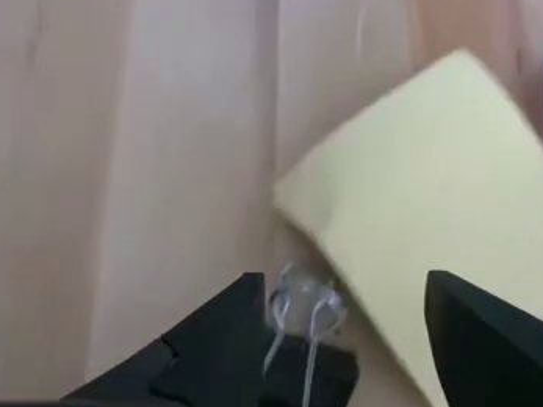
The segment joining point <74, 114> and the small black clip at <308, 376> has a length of 3.9 in.
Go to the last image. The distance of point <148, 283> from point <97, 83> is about 2.5 in.
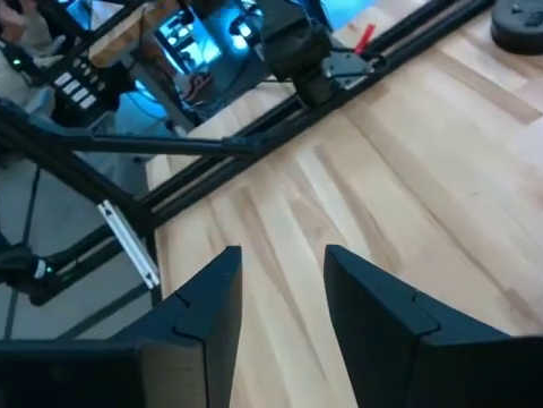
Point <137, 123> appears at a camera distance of 73.0 in.
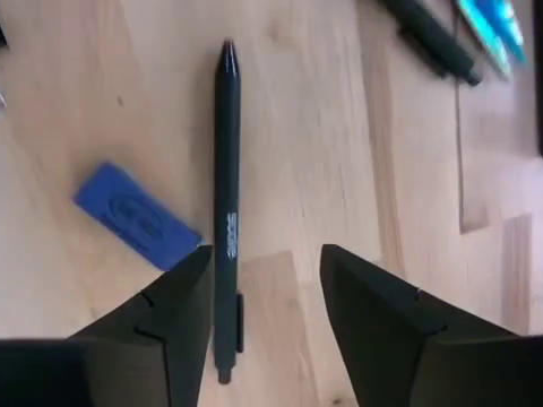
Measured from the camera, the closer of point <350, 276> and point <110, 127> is point <350, 276>.
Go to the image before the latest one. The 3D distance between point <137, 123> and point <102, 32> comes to 18.2 in.
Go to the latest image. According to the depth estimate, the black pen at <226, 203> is 5.8 in from the camera.
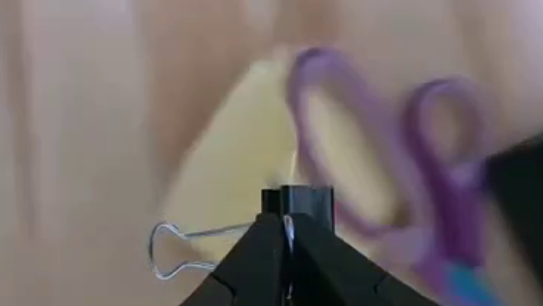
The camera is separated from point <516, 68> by 8.5 in.
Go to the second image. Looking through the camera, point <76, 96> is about 64.4 in away.
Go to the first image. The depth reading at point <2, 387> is 5.0 in.
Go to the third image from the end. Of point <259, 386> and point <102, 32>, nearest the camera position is point <259, 386>.
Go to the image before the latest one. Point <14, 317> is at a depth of 5.4 in.
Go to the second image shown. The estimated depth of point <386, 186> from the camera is 18.6 in.
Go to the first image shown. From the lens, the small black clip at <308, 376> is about 5.0 in away.
